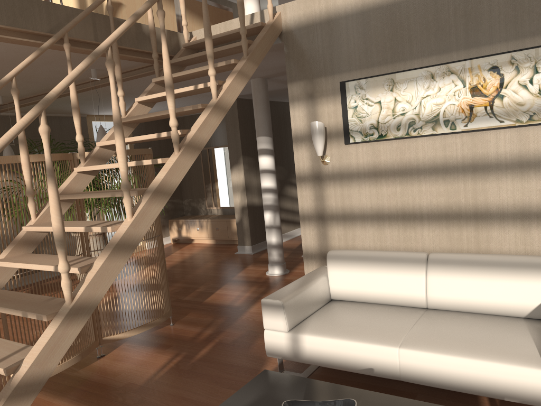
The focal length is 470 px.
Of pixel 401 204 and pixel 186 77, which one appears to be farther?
pixel 186 77

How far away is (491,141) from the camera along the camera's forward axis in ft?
10.4

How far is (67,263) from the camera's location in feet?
7.25

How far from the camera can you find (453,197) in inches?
132

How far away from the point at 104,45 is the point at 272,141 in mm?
3399

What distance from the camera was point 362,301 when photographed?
10.8 feet

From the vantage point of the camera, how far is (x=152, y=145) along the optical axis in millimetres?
8687

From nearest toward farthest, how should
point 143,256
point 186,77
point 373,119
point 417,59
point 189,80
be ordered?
point 417,59 → point 373,119 → point 186,77 → point 189,80 → point 143,256

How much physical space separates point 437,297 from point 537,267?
0.60m

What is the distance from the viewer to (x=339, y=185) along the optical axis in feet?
12.5

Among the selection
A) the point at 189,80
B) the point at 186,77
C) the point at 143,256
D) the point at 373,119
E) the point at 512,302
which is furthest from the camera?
the point at 143,256

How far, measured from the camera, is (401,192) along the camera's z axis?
354cm

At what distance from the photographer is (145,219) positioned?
260cm

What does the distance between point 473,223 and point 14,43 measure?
3.40 metres

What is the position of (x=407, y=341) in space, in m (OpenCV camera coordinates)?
(0.76, 0.76, 2.59)

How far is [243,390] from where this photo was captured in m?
2.40

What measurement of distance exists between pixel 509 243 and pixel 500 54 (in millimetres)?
1257

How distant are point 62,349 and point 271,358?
167 centimetres

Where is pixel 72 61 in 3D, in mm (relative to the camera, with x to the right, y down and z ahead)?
(-1763, -1261, 4165)

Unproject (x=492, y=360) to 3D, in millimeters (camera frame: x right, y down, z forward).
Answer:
(1088, 774, 2300)

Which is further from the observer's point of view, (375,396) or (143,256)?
(143,256)

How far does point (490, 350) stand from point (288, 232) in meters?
5.83

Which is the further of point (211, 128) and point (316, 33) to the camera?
point (316, 33)
